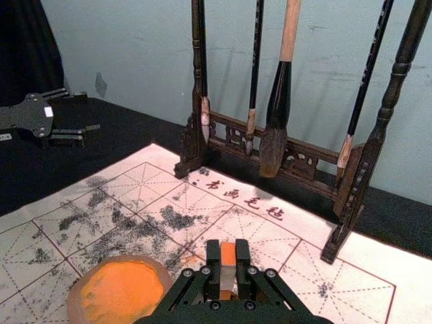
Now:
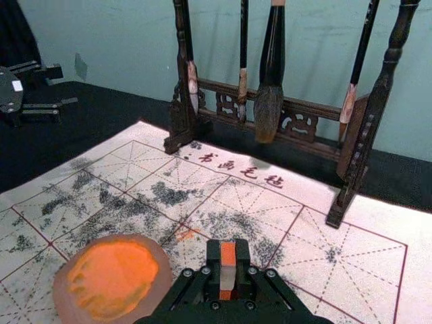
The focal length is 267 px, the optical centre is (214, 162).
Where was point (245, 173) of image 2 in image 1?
[248, 202]
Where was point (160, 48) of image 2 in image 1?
[176, 76]
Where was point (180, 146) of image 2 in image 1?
[189, 172]
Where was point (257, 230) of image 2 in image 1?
[256, 260]
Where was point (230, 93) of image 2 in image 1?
[239, 128]
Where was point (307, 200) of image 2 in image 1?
[304, 234]
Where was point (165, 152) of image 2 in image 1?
[175, 176]
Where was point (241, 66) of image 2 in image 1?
[251, 107]
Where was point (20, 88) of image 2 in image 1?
[51, 114]
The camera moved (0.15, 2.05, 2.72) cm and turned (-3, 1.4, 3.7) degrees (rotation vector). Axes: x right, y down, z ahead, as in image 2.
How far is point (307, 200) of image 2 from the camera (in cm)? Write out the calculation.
Match in image 1: (304, 234)
Lens distortion: small
Without the rotation = (304, 234) rotated by (3, -1.4, -3.7) degrees = (300, 213)
Disparity in y = 213 - 200 = 13 px
Pixels from centre = 213 - 162 = 51 px
Depth = (focal length * move down - pixels from centre * move ahead) / disparity = (267 * 2.05 - 51 * 2.72) / 13 = (547.35 - 138.72) / 13 = 408.63 / 13 = 31.4 cm
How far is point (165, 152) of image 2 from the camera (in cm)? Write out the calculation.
Match in image 1: (175, 176)
Lens distortion: small
Without the rotation = (175, 176) rotated by (3, -1.4, -3.7) degrees = (169, 165)
Disparity in y = 165 - 152 = 13 px
Pixels from centre = 165 - 162 = 3 px
Depth = (focal length * move down - pixels from centre * move ahead) / disparity = (267 * 2.05 - 3 * 2.72) / 13 = (547.35 - 8.16) / 13 = 539.19 / 13 = 41.5 cm
